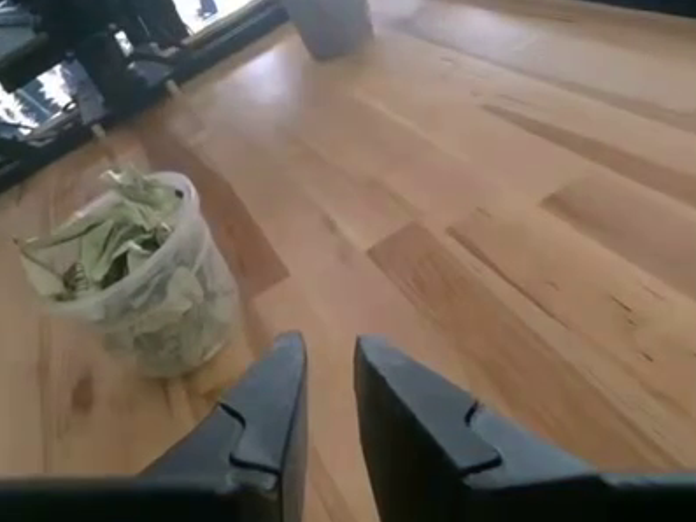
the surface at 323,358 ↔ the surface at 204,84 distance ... 18.7 in
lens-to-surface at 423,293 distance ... 12.3 in
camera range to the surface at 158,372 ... 12.6 in
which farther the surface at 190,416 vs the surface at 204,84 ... the surface at 204,84
